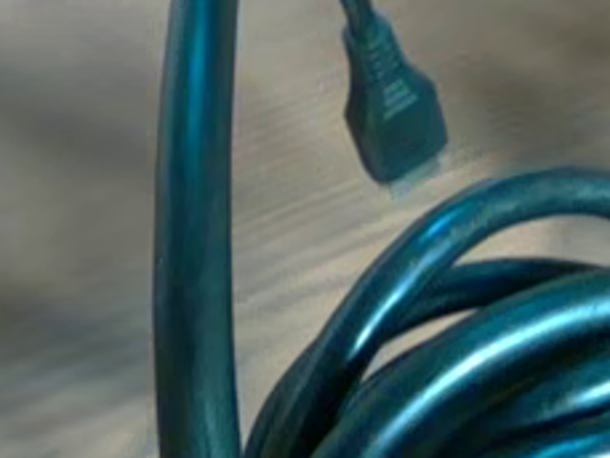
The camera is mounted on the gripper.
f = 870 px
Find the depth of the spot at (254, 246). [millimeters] Roughly 360 millimeters.
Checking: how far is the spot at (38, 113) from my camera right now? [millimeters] It's roughly 359 millimeters from the lens.
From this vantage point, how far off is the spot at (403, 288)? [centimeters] It's roughly 8.5 centimeters from the lens.
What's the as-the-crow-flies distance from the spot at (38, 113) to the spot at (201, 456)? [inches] The distance is about 12.5 inches.
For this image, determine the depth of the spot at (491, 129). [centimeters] Around 41.4 centimeters.
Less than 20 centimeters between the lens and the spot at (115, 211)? no
